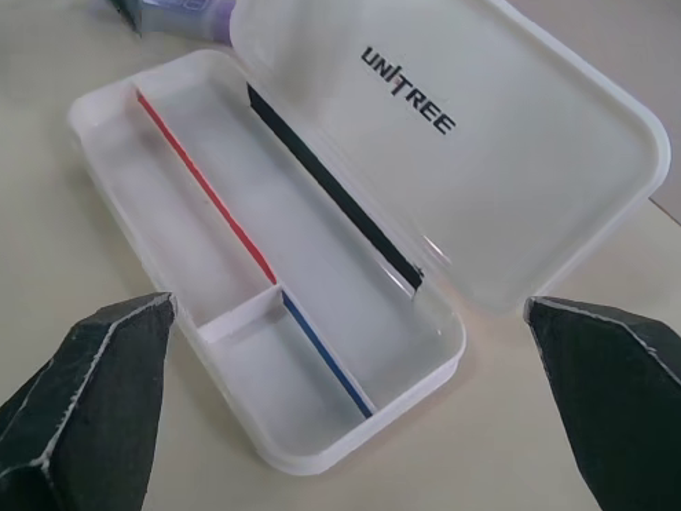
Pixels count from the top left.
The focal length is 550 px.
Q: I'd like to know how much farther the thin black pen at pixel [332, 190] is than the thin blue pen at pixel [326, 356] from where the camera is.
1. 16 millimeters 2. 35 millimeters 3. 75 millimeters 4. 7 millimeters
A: 2
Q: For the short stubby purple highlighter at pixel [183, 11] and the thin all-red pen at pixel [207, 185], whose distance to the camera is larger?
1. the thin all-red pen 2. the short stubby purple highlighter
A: 2
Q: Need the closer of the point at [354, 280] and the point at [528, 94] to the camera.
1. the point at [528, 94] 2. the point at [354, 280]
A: 1
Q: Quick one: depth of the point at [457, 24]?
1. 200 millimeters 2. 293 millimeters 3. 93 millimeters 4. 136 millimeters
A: 1
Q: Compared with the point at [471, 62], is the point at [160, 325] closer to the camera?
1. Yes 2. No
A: 1
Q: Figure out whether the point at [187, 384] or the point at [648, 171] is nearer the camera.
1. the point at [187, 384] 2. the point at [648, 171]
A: 2
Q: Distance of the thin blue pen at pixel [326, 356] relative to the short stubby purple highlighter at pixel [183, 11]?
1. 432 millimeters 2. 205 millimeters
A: 2
